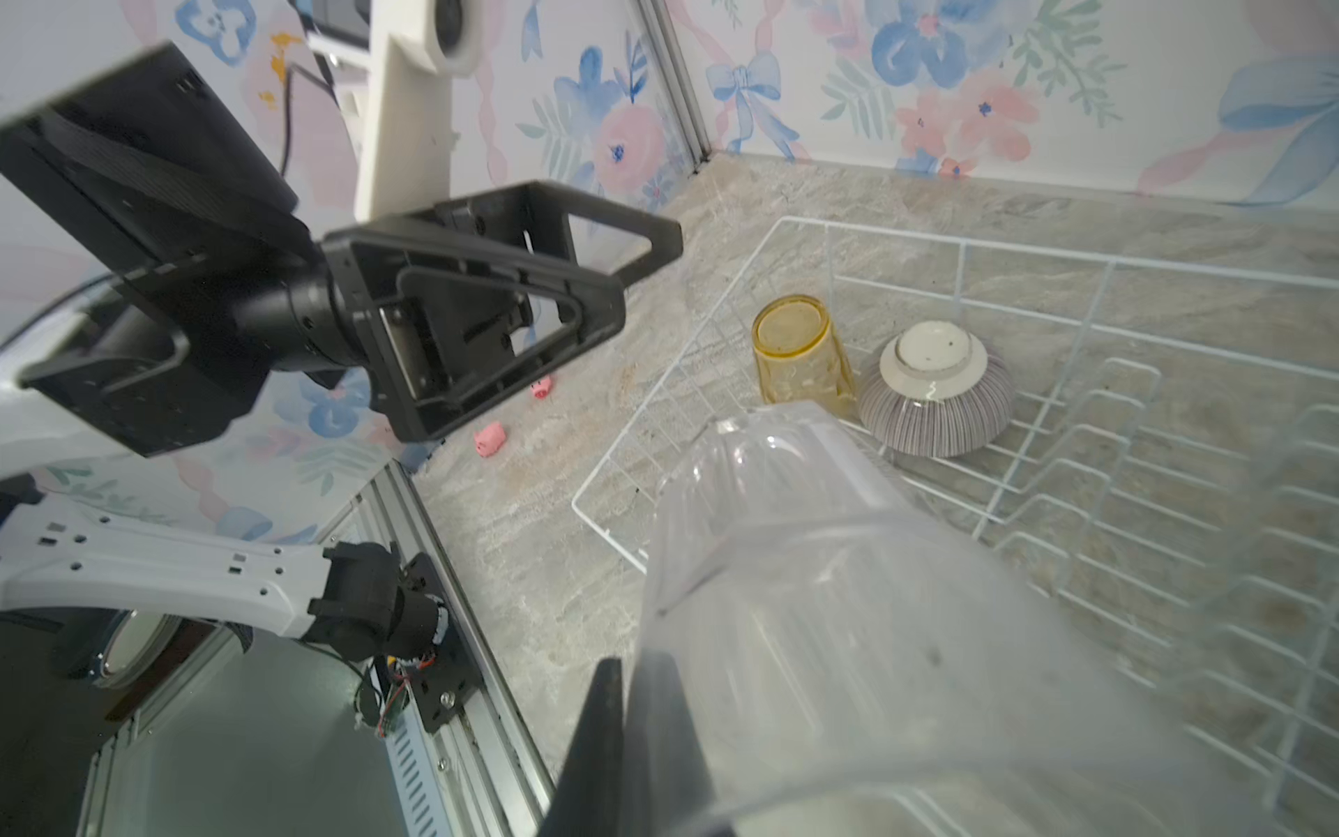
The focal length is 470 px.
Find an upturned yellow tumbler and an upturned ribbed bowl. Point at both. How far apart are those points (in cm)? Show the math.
Upturned yellow tumbler: at (796, 353), depth: about 37.2 cm
Upturned ribbed bowl: at (936, 395), depth: about 34.6 cm
Offset in the image plane: about 10.0 cm
Depth offset = 37.2 - 34.6 = 2.6 cm
Distance = sqrt(offset in the image plane^2 + depth offset^2) = sqrt(10.0^2 + 2.6^2) = 10.3 cm
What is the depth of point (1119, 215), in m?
0.425
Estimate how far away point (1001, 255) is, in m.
0.458
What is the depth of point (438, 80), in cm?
17.7
